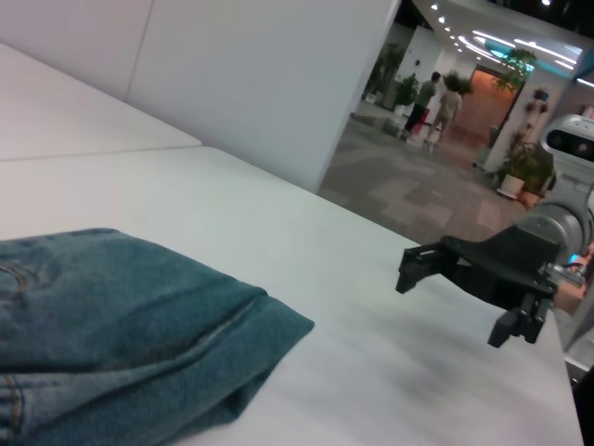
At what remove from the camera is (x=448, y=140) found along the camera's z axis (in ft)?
17.023

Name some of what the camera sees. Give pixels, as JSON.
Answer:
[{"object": "shorts", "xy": [111, 325]}]

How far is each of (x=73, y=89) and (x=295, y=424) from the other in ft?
2.621

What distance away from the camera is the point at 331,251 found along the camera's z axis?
673 millimetres

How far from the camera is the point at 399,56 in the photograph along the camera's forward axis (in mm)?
4955

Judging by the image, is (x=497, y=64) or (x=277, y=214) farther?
(x=497, y=64)

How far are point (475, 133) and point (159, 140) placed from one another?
4722 millimetres

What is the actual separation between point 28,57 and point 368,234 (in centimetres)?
73.8

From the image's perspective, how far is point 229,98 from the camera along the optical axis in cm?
95.5

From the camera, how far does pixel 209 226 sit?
23.84 inches

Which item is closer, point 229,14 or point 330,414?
point 330,414

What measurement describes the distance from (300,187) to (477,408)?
0.552 metres

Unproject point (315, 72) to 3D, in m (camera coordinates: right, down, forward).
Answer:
(0.039, -0.243, 0.898)

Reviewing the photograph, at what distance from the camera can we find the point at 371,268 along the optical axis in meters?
0.667

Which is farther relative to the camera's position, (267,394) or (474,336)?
(474,336)

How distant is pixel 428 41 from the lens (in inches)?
193.89

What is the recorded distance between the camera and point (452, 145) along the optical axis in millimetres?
5193

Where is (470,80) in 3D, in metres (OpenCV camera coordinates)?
(1.584, -1.285, 5.036)
